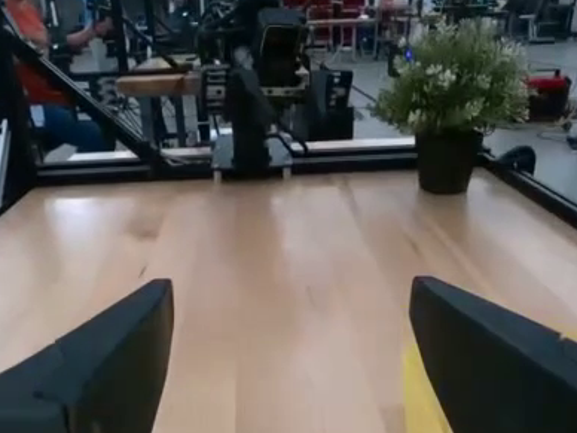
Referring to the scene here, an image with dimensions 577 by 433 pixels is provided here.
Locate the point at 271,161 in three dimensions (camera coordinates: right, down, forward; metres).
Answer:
(-0.028, -0.085, 0.747)

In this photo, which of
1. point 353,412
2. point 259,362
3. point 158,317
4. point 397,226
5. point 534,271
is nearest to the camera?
point 158,317

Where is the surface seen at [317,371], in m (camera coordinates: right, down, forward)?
(0.020, 0.111, 0.348)

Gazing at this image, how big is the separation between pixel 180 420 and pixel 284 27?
0.436m

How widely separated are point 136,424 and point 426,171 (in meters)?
0.642

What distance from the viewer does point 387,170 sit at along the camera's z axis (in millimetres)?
783

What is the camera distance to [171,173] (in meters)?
0.752

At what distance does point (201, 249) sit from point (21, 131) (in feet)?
1.320

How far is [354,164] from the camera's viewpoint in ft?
2.544

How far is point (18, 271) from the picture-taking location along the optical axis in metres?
0.480

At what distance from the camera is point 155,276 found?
1.542ft

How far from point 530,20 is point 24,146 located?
4.504m

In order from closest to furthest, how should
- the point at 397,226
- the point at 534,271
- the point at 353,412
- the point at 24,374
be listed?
the point at 24,374 → the point at 353,412 → the point at 534,271 → the point at 397,226

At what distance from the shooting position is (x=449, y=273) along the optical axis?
1.552 ft

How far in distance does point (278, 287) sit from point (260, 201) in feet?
0.699

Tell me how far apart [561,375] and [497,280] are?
1.390 feet

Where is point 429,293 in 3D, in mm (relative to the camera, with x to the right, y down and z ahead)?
(29, 16, 102)

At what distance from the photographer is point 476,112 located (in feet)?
1.980

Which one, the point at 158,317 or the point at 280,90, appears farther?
the point at 280,90

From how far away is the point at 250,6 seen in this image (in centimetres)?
58.0

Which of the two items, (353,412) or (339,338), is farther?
(339,338)

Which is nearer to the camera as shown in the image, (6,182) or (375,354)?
(375,354)

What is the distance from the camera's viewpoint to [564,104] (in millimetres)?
3773
